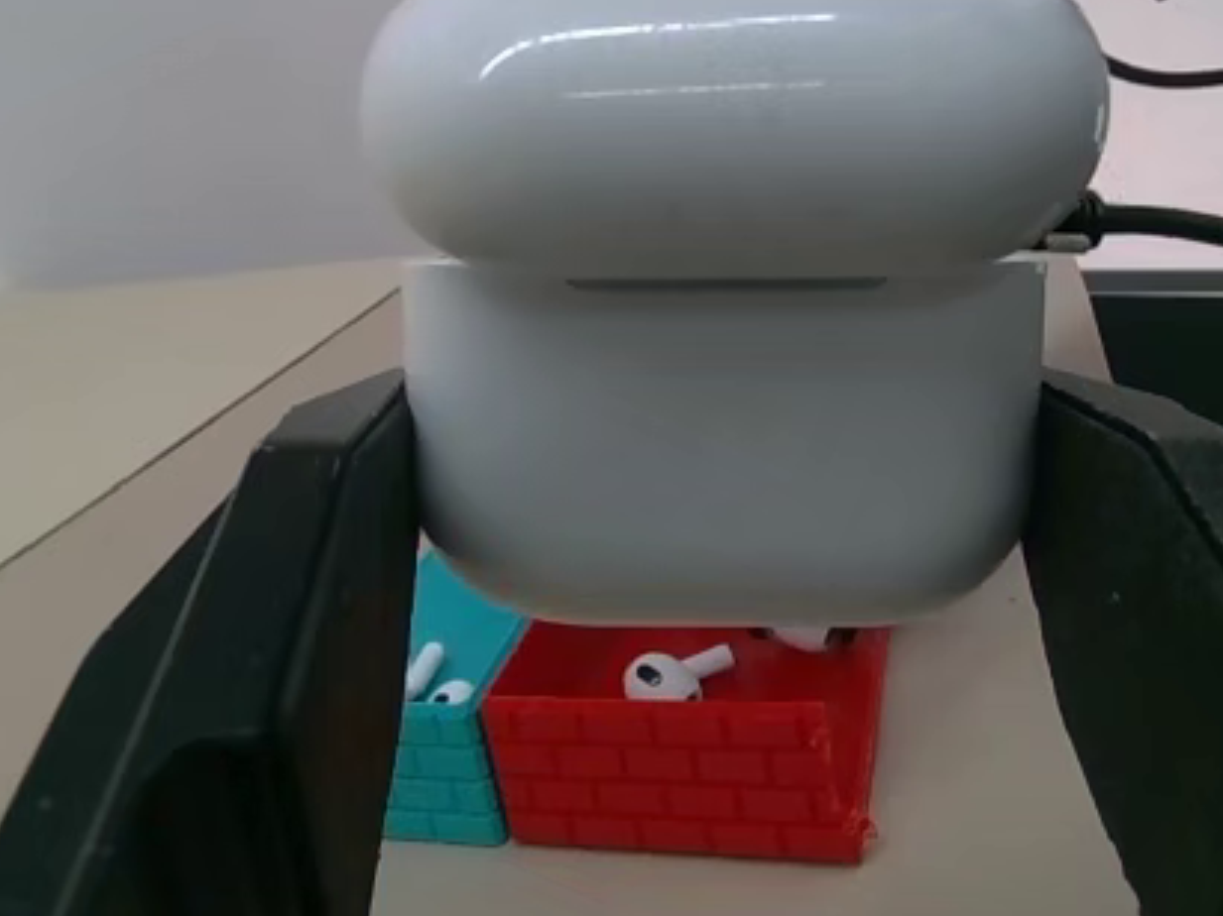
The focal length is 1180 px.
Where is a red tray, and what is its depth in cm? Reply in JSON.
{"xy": [757, 774], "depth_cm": 20.8}
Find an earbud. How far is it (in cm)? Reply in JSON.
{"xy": [682, 673], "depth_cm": 25.4}
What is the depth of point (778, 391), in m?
0.088
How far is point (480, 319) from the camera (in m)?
0.088
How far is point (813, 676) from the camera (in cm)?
25.8
